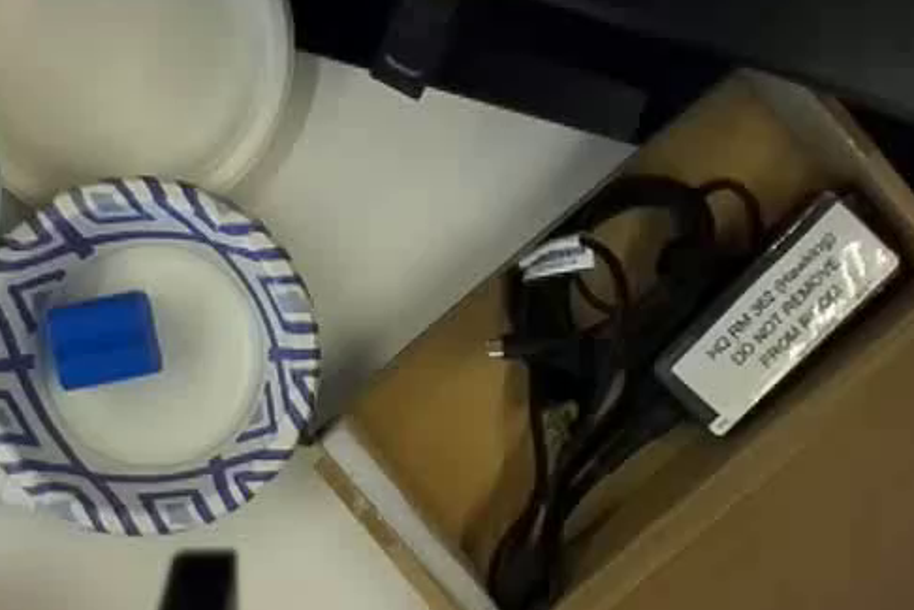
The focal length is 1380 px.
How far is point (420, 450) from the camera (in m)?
0.632
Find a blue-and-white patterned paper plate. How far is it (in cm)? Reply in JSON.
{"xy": [141, 456], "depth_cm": 62.7}
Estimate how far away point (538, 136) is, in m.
0.618
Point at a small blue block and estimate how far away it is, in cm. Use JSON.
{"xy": [100, 334], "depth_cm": 59.6}
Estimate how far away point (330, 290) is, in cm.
62.5
